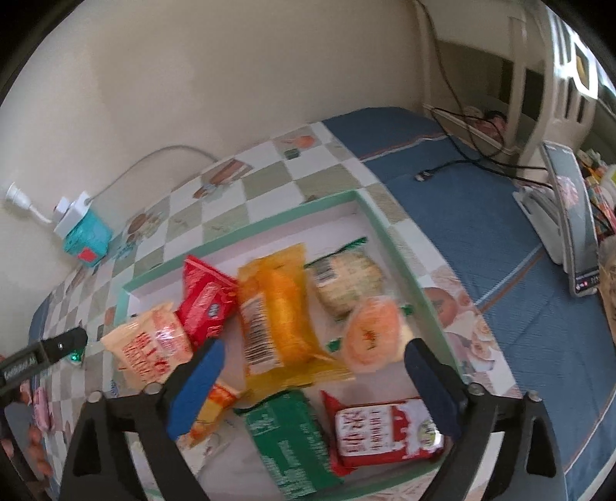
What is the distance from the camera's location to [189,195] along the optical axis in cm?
33.4

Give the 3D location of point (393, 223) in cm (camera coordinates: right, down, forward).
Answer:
(8.0, -4.7, 22.1)

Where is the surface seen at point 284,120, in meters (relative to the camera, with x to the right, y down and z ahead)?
(-0.049, -0.270, 0.360)

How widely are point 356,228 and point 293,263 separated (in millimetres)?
80

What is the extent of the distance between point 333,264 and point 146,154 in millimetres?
381

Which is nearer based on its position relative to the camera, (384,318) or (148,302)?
(384,318)

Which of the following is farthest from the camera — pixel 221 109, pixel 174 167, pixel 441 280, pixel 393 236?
pixel 174 167

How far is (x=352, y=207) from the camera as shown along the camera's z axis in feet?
0.74

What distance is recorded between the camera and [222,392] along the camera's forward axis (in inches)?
5.55

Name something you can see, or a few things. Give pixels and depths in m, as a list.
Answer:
- shallow mint-rimmed tray (367, 209): 0.207 m
- round pale snack (349, 281): 0.172 m
- red-and-white packet (381, 432): 0.111 m
- red packet (206, 299): 0.176 m
- orange packet (277, 308): 0.148 m
- green packet (289, 439): 0.118 m

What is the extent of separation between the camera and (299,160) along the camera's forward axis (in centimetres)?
30.9

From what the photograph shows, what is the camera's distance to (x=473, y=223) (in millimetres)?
201

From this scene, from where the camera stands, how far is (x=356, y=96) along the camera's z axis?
0.36m

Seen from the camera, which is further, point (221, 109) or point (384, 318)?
point (221, 109)

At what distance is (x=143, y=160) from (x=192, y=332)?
0.35m

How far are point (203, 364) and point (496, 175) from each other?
0.37m

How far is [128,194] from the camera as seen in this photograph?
0.34 m

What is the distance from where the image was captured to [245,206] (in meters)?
0.28
